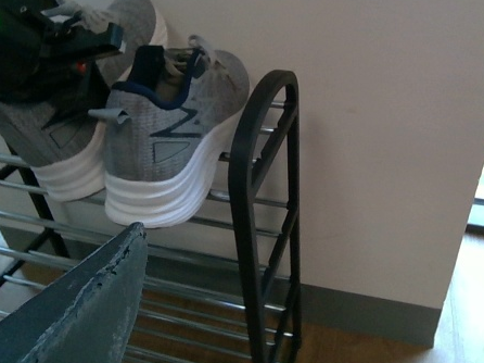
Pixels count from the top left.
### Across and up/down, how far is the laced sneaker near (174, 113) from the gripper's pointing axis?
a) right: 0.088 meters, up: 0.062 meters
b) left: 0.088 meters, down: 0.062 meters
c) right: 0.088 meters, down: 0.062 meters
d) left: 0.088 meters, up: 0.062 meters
b)

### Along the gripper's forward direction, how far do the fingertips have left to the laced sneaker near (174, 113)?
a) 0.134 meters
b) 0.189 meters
b)

